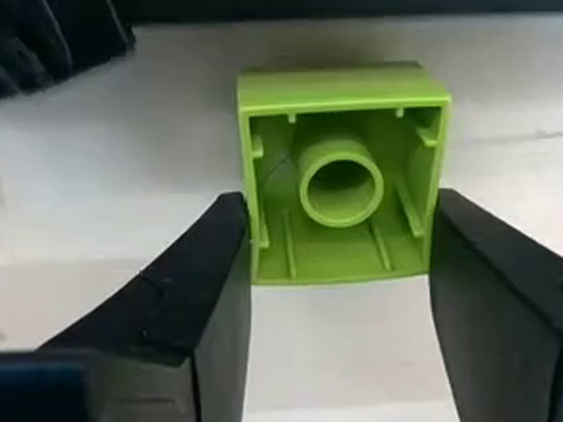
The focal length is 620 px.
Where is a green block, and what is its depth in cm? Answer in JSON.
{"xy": [341, 128], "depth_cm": 10.8}
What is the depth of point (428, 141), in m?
0.097
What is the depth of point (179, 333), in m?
0.062
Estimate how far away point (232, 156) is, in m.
0.120
